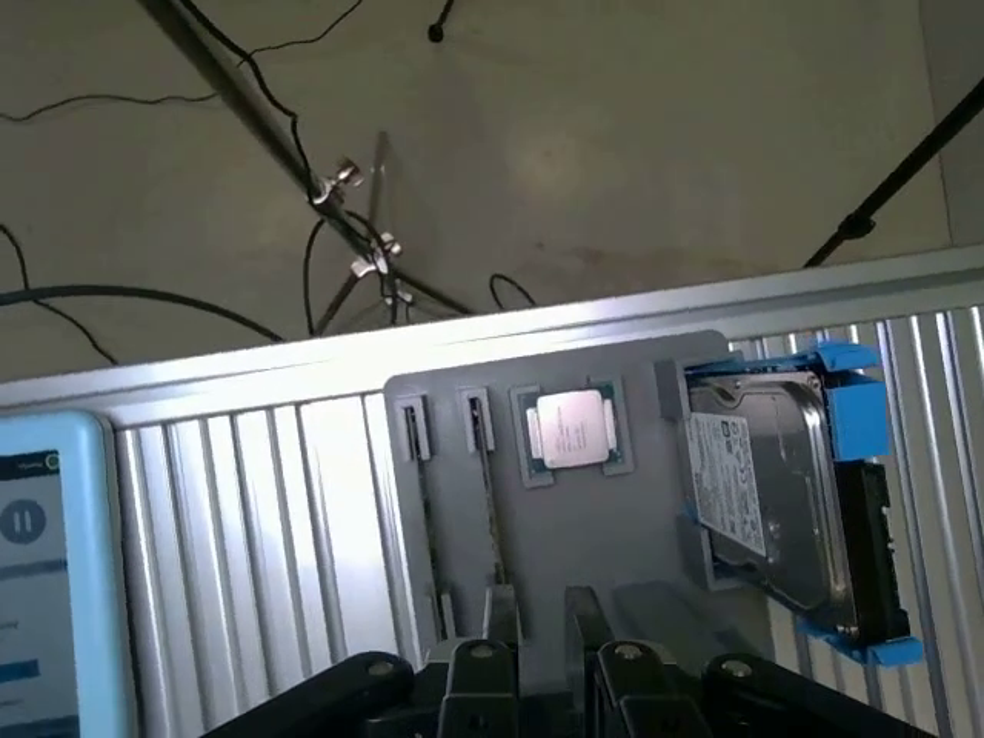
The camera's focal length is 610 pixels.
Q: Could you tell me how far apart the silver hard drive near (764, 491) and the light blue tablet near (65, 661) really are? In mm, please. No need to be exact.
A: Roughly 364mm.
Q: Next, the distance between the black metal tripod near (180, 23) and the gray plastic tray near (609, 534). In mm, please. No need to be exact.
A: Roughly 342mm.
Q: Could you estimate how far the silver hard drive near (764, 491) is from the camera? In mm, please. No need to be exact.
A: Roughly 256mm.
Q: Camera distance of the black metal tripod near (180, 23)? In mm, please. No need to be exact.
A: Roughly 276mm.
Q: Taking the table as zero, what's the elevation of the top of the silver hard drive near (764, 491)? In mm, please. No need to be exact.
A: Roughly 153mm.
